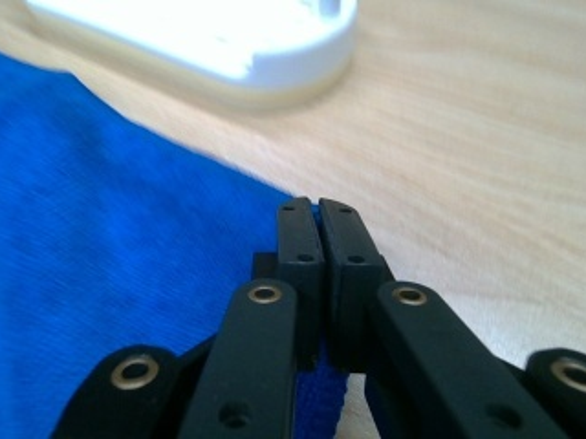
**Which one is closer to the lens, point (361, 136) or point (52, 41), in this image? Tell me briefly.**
It looks like point (361, 136) is nearer.

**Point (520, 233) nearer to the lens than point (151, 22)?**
yes

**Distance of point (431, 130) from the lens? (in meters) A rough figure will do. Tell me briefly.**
Around 0.14m.

